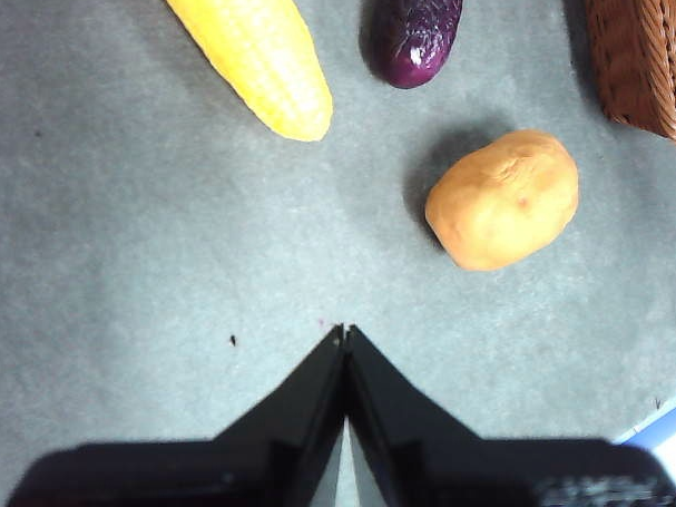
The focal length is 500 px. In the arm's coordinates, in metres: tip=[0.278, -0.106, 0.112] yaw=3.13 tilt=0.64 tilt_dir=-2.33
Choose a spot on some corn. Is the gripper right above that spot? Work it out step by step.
Corn: pixel (241, 16)
Spot straight below the gripper: (239, 321)
Offset right in the image: about -0.012 m
Offset up in the image: about 0.119 m
Image right, in the arm's axes = (cos(yaw), sin(yaw)) = (cos(3.13), sin(3.13)) = (-1.000, 0.012)
Image up, in the arm's axes = (-sin(yaw), cos(yaw)) = (-0.012, -1.000)
Move = offset right * image right + offset up * image up = -0.012 * (-1.000, 0.012) + 0.119 * (-0.012, -1.000) = (0.011, -0.119) m
Goal = tip + move = (0.278, -0.106) + (0.011, -0.119) = (0.289, -0.225) m
Distance to move = sqrt(0.011^2 + (-0.119)^2) = 0.120 m
Lined up (within 0.02 m)? 0.120 >= 0.02, so no
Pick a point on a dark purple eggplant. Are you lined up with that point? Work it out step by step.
Dark purple eggplant: pixel (419, 5)
Spot straight below the gripper: (239, 321)
Offset right in the image: about 0.073 m
Offset up in the image: about 0.146 m
Image right, in the arm's axes = (cos(yaw), sin(yaw)) = (cos(3.13), sin(3.13)) = (-1.000, 0.012)
Image up, in the arm's axes = (-sin(yaw), cos(yaw)) = (-0.012, -1.000)
Move = offset right * image right + offset up * image up = 0.073 * (-1.000, 0.012) + 0.146 * (-0.012, -1.000) = (-0.075, -0.145) m
Goal = tip + move = (0.278, -0.106) + (-0.075, -0.145) = (0.203, -0.251) m
Distance to move = sqrt((-0.075)^2 + (-0.145)^2) = 0.163 m
Lined up (within 0.02 m)? 0.163 >= 0.02, so no
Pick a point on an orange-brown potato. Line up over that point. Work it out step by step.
Orange-brown potato: pixel (500, 205)
Spot straight below the gripper: (239, 321)
Offset right in the image: about 0.107 m
Offset up in the image: about 0.052 m
Image right, in the arm's axes = (cos(yaw), sin(yaw)) = (cos(3.13), sin(3.13)) = (-1.000, 0.012)
Image up, in the arm's axes = (-sin(yaw), cos(yaw)) = (-0.012, -1.000)
Move = offset right * image right + offset up * image up = 0.107 * (-1.000, 0.012) + 0.052 * (-0.012, -1.000) = (-0.108, -0.051) m
Goal = tip + move = (0.278, -0.106) + (-0.108, -0.051) = (0.170, -0.157) m
Distance to move = sqrt((-0.108)^2 + (-0.051)^2) = 0.119 m
Lined up to begin with (within 0.02 m)? 0.119 >= 0.02, so no
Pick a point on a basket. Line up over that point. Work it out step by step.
Basket: pixel (639, 11)
Spot straight below the gripper: (239, 321)
Offset right in the image: about 0.223 m
Offset up in the image: about 0.175 m
Image right, in the arm's axes = (cos(yaw), sin(yaw)) = (cos(3.13), sin(3.13)) = (-1.000, 0.012)
Image up, in the arm's axes = (-sin(yaw), cos(yaw)) = (-0.012, -1.000)
Move = offset right * image right + offset up * image up = 0.223 * (-1.000, 0.012) + 0.175 * (-0.012, -1.000) = (-0.225, -0.172) m
Goal = tip + move = (0.278, -0.106) + (-0.225, -0.172) = (0.053, -0.278) m
Distance to move = sqrt((-0.225)^2 + (-0.172)^2) = 0.283 m
Lined up to begin with (within 0.02 m)? 0.283 >= 0.02, so no
